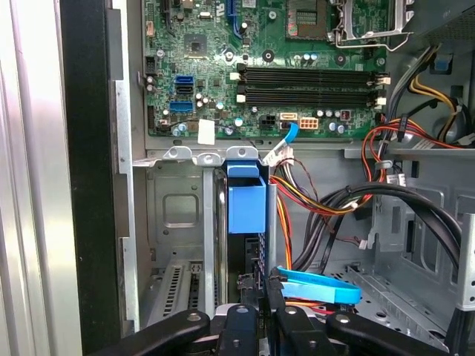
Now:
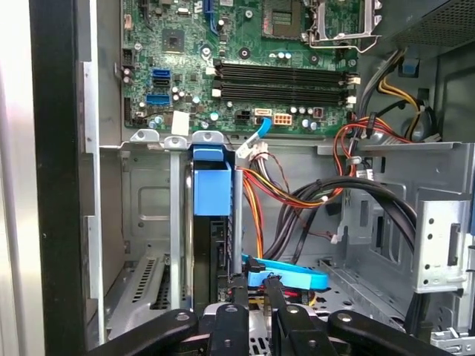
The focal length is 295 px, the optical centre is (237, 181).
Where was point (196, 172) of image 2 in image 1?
[230, 189]
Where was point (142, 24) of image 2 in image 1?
[163, 30]
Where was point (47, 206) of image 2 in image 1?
[83, 229]
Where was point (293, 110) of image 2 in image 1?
[319, 113]
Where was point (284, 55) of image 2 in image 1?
[309, 57]
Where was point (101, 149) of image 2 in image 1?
[134, 168]
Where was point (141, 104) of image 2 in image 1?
[164, 111]
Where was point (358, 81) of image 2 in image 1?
[388, 82]
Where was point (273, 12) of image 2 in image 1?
[297, 12]
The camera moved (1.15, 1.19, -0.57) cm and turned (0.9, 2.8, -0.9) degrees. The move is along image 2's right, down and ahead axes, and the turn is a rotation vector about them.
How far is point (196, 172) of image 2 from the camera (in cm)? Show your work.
Same point in image 1: (230, 189)
Lens distortion: small
Without the rotation = (230, 189) rotated by (-0.9, -2.8, 0.9) degrees = (215, 193)
Parallax in y = 193 - 172 = 21 px
Pixels from centre = 193 - 181 = 12 px
Depth = (focal length · move down - pixels from centre · move ahead) / parallax = (295 · 1.19 - 12 · (-0.57)) / 21 = (351.05 - (-6.84)) / 21 = 357.89 / 21 = 17.0 cm
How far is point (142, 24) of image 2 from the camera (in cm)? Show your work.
Same point in image 1: (163, 30)
Lens distortion: small
Without the rotation = (163, 30) rotated by (-0.9, -2.8, 0.9) degrees = (151, 33)
Parallax in x = 151 - 142 = 9 px, too small to triangulate
Depth ≈ 28.8 cm
